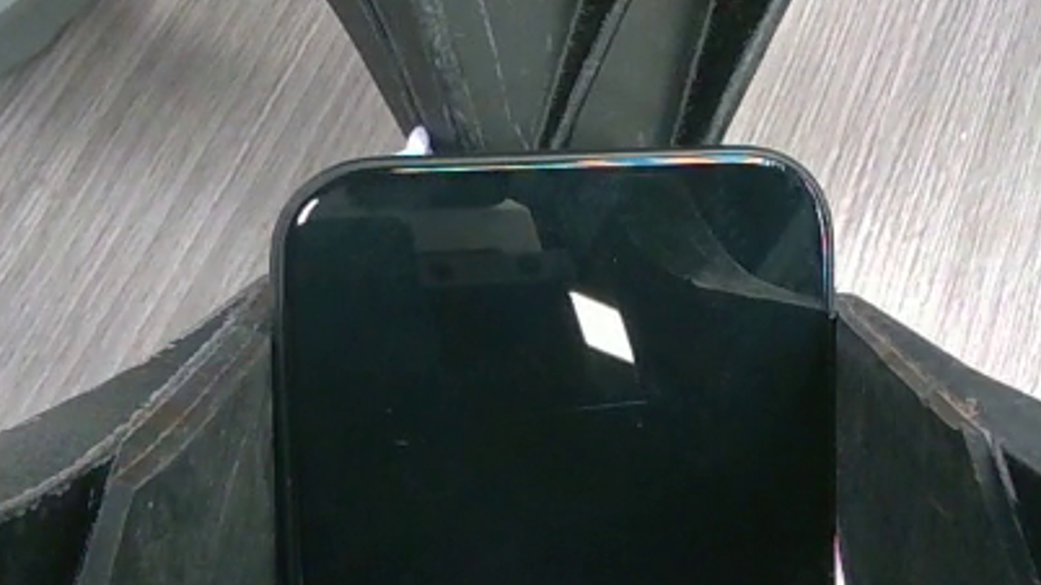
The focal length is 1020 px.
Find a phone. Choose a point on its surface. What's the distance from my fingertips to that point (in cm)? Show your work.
Where the fingertips would meet: pixel (567, 308), depth ≈ 14.9 cm
Phone: pixel (555, 374), depth ≈ 12.3 cm
Ahead = object depth − fingertip depth = 12.3 − 14.9 = -2.6 cm
Right of the fingertips ≈ -0.1 cm
Down from the fingertips ≈ 0.5 cm
Distance = √(ahead² + right² + down²) = √((-2.6)² + (-0.1)² + 0.5²) = 2.6 cm
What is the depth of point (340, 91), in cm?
34.2
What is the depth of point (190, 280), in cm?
31.6
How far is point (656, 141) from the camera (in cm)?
15.3
